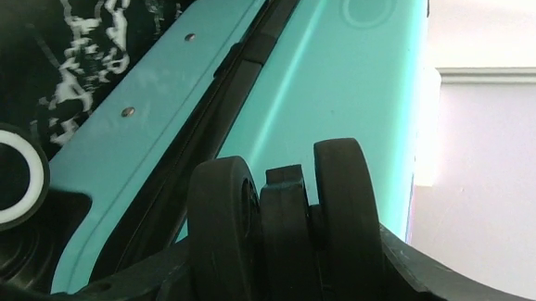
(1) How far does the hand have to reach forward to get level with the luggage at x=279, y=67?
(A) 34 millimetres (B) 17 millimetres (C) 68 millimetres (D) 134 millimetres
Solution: (D)
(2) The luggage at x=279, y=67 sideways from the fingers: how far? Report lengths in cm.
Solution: 1.2 centimetres to the left
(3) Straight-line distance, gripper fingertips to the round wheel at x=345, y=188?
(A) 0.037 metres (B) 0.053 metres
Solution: (B)
